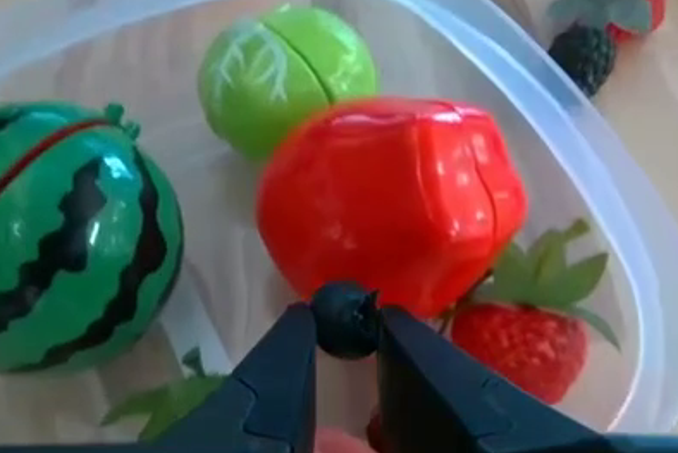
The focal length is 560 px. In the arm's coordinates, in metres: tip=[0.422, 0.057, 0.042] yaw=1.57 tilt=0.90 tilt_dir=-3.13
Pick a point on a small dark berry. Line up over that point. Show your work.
Small dark berry: at (343, 317)
Spot straight below the gripper: (353, 331)
Gap right in the image ~ -0.002 m
Gap up in the image ~ 0.000 m
Image right, in the arm's axes = (cos(yaw), sin(yaw)) = (cos(1.57), sin(1.57)) = (0.001, 1.000)
Image up, in the arm's axes = (-sin(yaw), cos(yaw)) = (-1.000, 0.001)
Move = gap right * image right + gap up * image up = -0.002 * (0.001, 1.000) + 0.000 * (-1.000, 0.001) = (0.000, -0.002) m
Target = tip + move = (0.422, 0.057) + (0.000, -0.002) = (0.422, 0.055) m
Distance to move = sqrt(0.000**2 + (-0.002)**2) = 0.002 m
Lined up before the move (within 0.02 m)? 0.002 < 0.02, so yes
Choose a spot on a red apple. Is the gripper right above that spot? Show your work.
Red apple: at (391, 205)
Spot straight below the gripper: (353, 331)
Gap right in the image ~ 0.008 m
Gap up in the image ~ 0.022 m
Image right, in the arm's axes = (cos(yaw), sin(yaw)) = (cos(1.57), sin(1.57)) = (0.001, 1.000)
Image up, in the arm's axes = (-sin(yaw), cos(yaw)) = (-1.000, 0.001)
Move = gap right * image right + gap up * image up = 0.008 * (0.001, 1.000) + 0.022 * (-1.000, 0.001) = (-0.022, 0.008) m
Target = tip + move = (0.422, 0.057) + (-0.022, 0.008) = (0.400, 0.065) m
Distance to move = sqrt((-0.022)**2 + 0.008**2) = 0.023 m
Lined up (within 0.02 m)? 0.023 >= 0.02, so no
